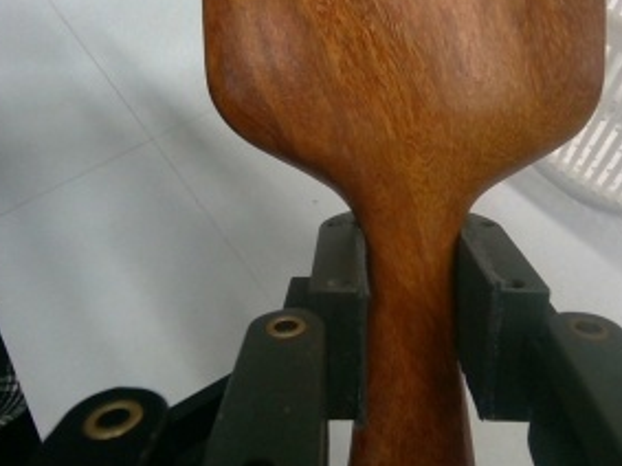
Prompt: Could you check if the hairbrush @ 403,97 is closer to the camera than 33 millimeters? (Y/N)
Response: N

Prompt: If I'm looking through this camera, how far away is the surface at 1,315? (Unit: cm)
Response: The distance between the lens and the surface at 1,315 is 24.4 centimeters.

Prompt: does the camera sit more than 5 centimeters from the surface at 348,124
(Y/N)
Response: Y

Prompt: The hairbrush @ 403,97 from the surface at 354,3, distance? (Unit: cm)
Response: The distance separating the hairbrush @ 403,97 and the surface at 354,3 is roughly 1.7 centimeters.

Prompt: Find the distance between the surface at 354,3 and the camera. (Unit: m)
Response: The camera sees the surface at 354,3 at a depth of 0.075 meters.

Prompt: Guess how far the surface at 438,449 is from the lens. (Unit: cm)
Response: Seen from the camera, the surface at 438,449 lies at a depth of 8.2 centimeters.

